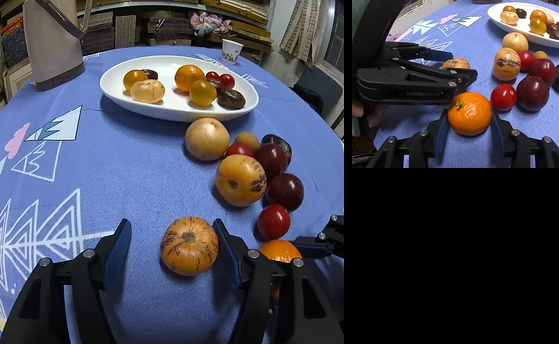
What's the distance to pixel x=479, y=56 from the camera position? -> 18.7 centimeters.
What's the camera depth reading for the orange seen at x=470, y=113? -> 9.4 centimeters.
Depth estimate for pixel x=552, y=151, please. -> 4.1 centimeters.
